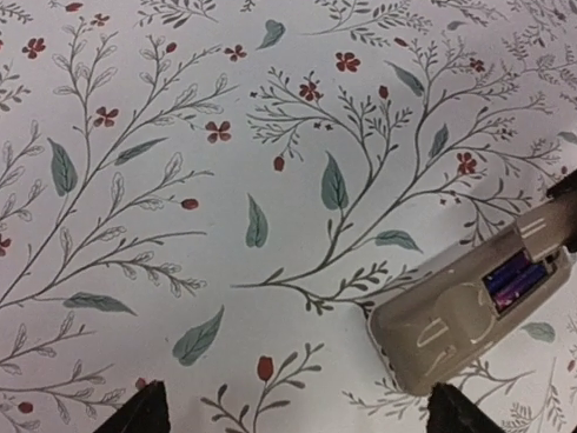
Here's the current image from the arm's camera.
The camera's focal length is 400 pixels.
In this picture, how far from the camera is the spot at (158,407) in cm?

8.9 cm

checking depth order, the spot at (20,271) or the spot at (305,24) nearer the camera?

the spot at (20,271)

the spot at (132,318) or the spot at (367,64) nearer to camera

the spot at (132,318)

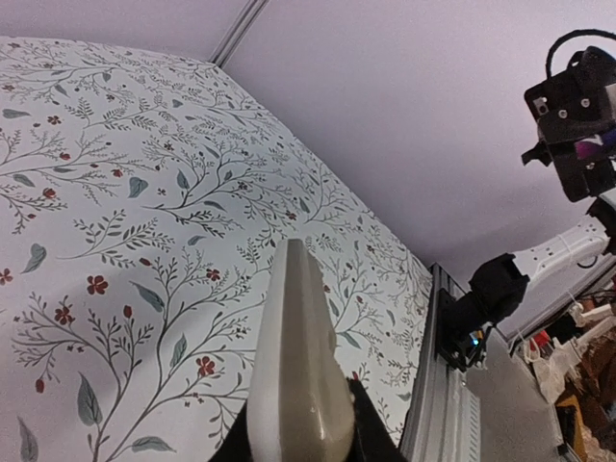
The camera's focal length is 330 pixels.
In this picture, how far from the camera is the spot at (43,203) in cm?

20.2 cm

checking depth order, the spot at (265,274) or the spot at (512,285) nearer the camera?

the spot at (265,274)

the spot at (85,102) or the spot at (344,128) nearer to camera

the spot at (85,102)

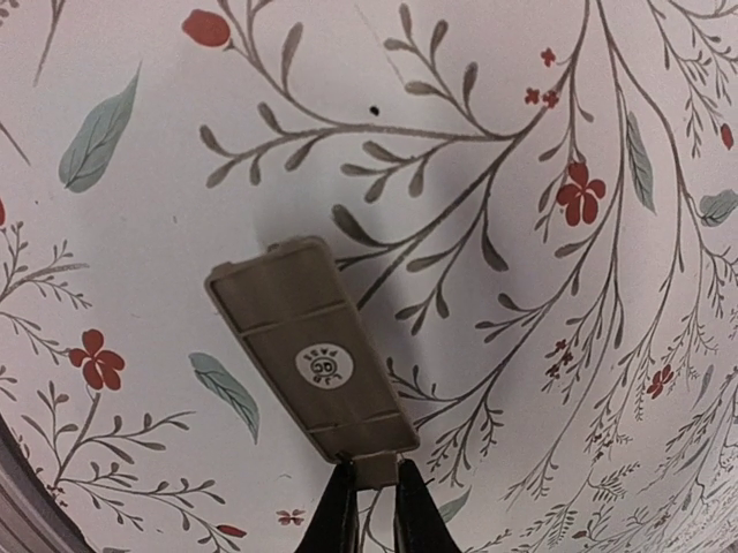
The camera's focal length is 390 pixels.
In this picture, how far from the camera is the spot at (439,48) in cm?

7.0 cm

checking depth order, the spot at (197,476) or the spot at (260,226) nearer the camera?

the spot at (260,226)

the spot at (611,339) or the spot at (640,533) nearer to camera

the spot at (611,339)

